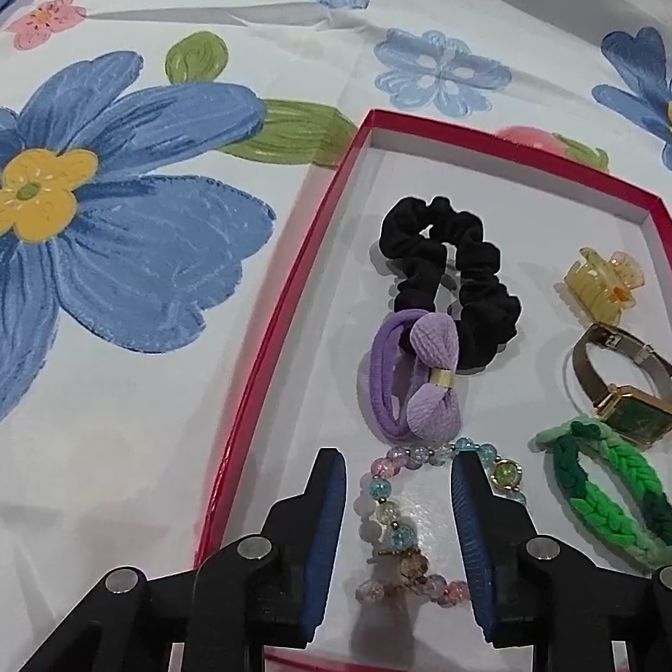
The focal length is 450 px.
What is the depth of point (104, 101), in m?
0.213
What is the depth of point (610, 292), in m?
0.206
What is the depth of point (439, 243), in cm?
20.3
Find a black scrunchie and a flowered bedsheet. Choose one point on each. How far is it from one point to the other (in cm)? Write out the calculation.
Black scrunchie: pixel (489, 315), depth ≈ 18.8 cm
Flowered bedsheet: pixel (59, 236), depth ≈ 16.8 cm
Difference in the image plane ≈ 20.6 cm
Depth difference = 18.8 − 16.8 = 2.0 cm
Distance = √(difference in the image plane² + depth difference²) = √(20.6² + 2.0²) = 20.7 cm
